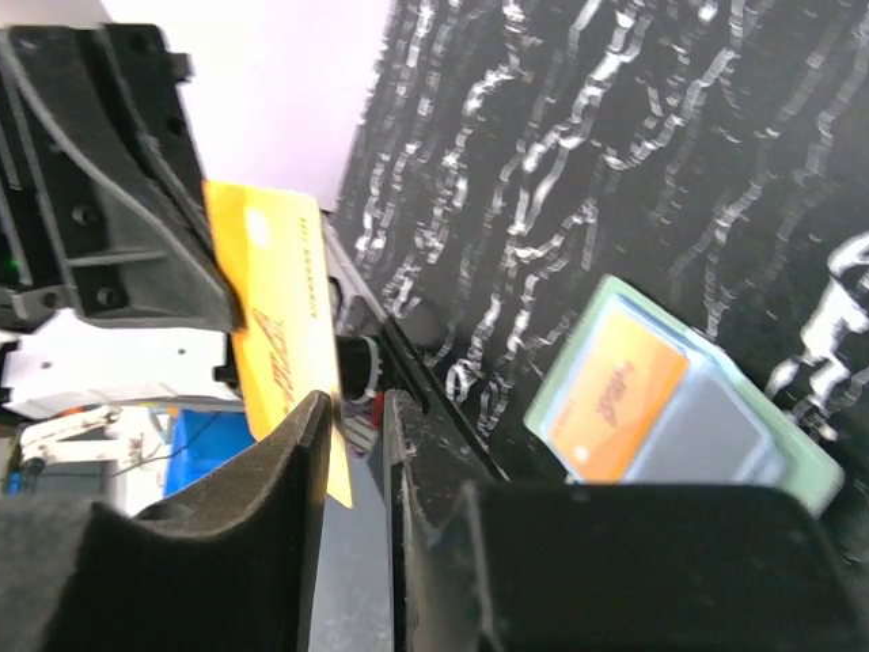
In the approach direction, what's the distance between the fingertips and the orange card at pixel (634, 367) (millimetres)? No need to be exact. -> 88
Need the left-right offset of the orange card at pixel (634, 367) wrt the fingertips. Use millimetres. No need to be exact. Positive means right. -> +132
